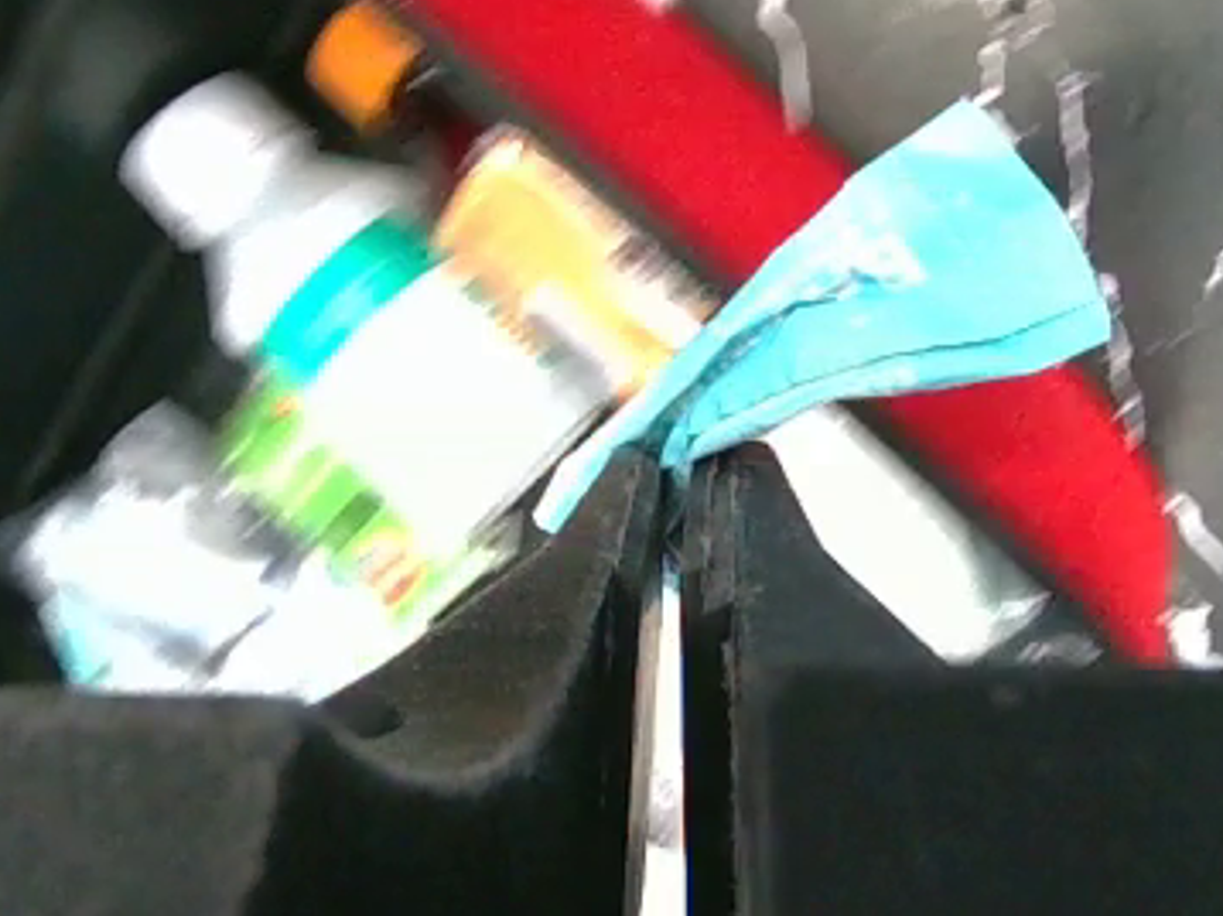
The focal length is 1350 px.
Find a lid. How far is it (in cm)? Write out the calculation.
Position in the image: (203, 162)
Endpoints: (165, 109), (257, 201)
Size in pixels = √((257 − 165)² + (201 − 109)²) = 130 px
True size ≈ 2.4 cm
Depth = focal length × true size / size in pixels = 1350 × 2.4 / 130 = 24.9 cm
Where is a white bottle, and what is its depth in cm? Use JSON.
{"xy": [333, 299], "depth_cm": 25.0}
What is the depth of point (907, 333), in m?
0.135
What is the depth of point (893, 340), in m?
0.135
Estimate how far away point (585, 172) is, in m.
0.193
